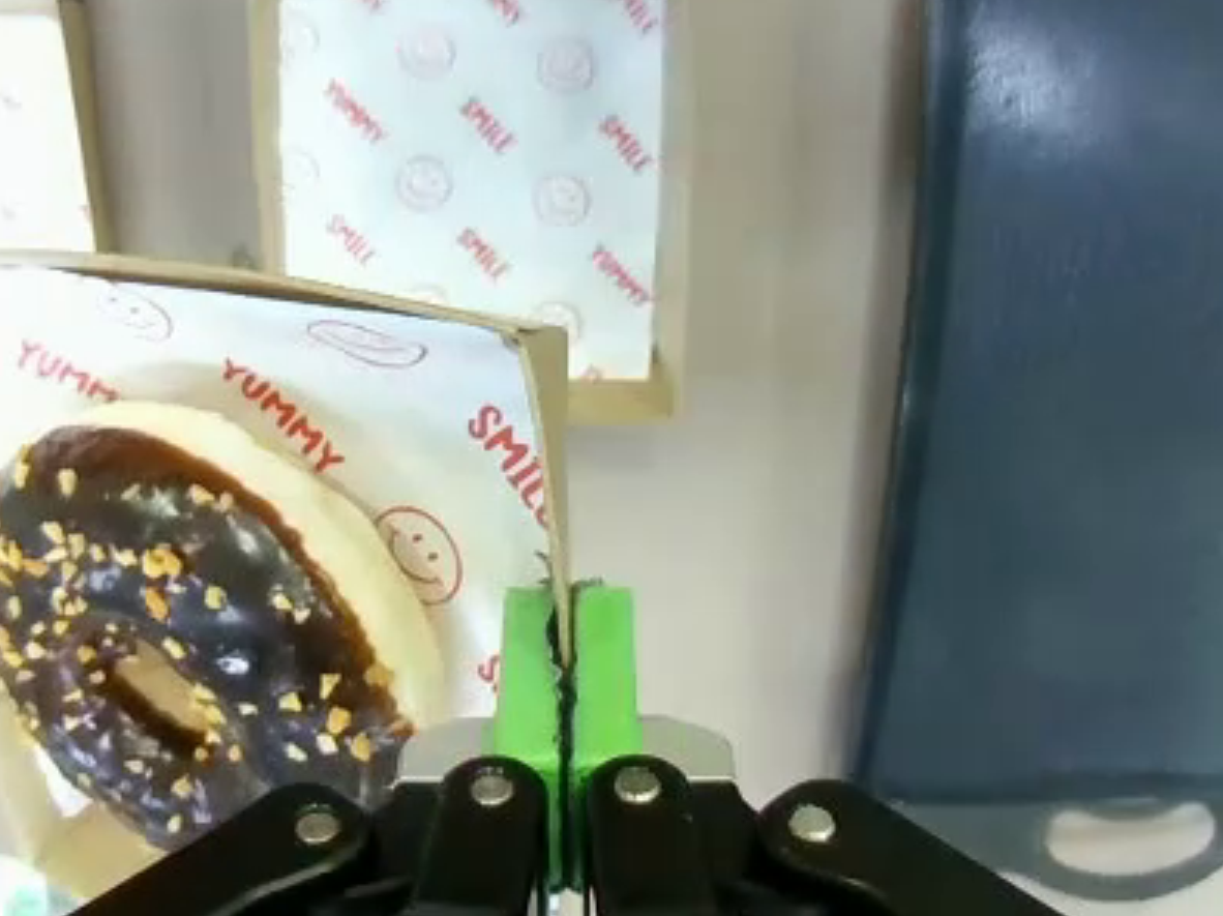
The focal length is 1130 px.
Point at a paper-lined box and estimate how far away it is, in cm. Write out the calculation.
Pixel: (470, 110)
Edges: (262, 184), (684, 184)
Size in pixels = 684 − 262 = 422 px
Actual size ≈ 14.2 cm
Distance from the camera = focal length × actual size / size in pixels = 1130 × 14.2 / 422 = 38.0 cm
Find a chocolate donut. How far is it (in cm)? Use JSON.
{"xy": [153, 557], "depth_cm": 15.5}
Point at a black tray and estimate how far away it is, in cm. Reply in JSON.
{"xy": [1215, 473], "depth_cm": 36.3}
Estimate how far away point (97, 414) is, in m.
0.154
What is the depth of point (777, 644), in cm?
42.0
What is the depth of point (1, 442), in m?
0.161
